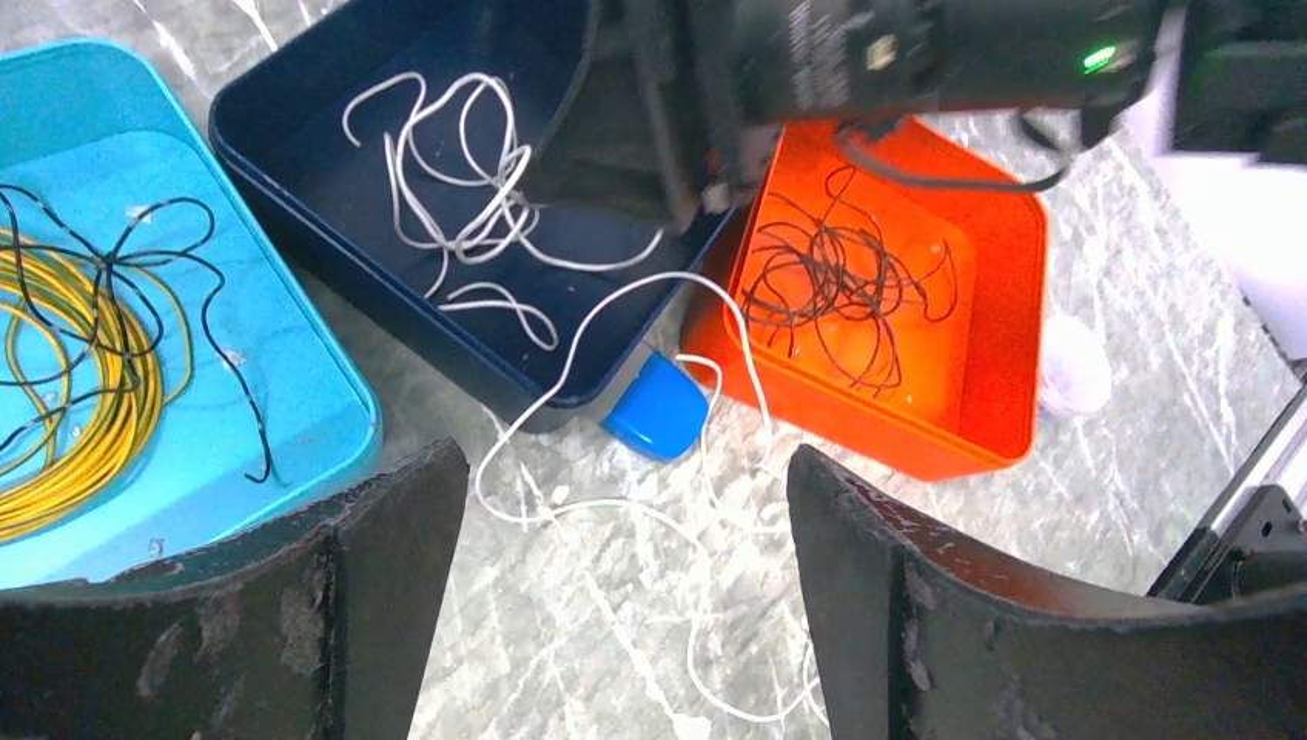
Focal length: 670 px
**If a printed copy of the photo were rotated by 180 degrees twice, where would the orange tray seen at (891,427) be, left or right? Return JSON.**
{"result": "right"}

**To make the centring error on the teal tray seen at (102,145) worse, should the camera be rotated left or right? Return JSON.**
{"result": "right"}

